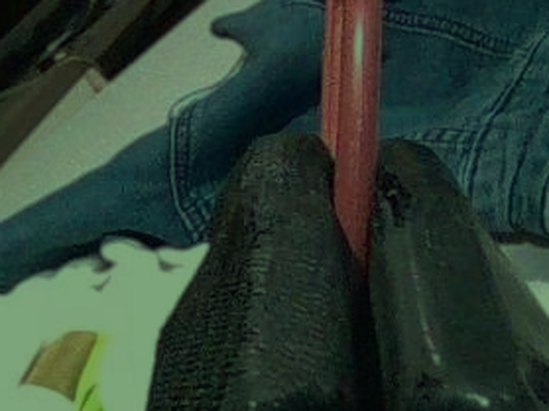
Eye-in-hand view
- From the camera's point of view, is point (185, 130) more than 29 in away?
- nope
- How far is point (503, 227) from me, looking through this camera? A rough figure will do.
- 11 in
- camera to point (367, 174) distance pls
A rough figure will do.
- 3 in
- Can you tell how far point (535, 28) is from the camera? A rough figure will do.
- 14 in
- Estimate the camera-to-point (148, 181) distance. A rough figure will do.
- 15 in
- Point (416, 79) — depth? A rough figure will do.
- 15 in
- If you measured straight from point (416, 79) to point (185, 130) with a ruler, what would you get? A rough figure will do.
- 4 in
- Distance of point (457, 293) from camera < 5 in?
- yep
